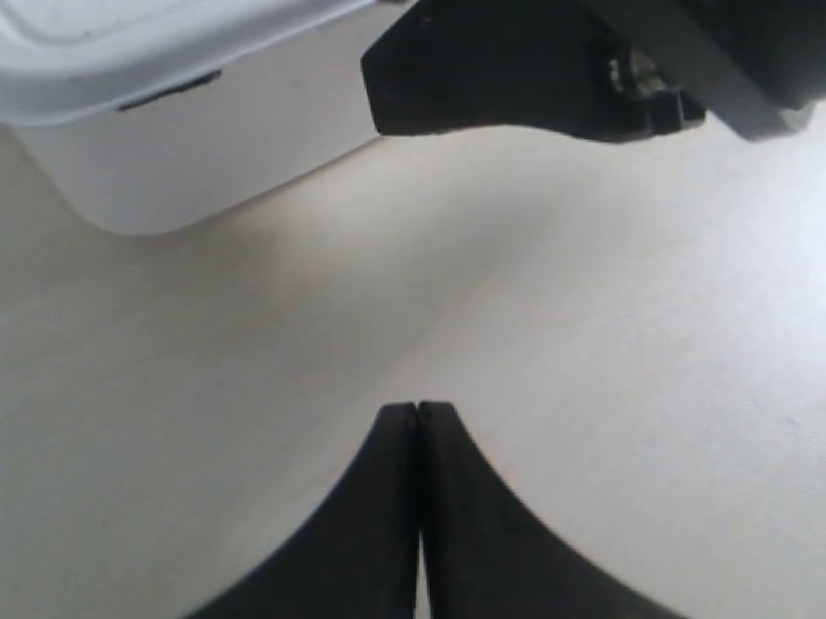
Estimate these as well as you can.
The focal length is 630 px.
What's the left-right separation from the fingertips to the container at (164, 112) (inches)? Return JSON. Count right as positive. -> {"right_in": -2.0}
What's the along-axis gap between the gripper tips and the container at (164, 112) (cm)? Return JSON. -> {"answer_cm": 3.3}
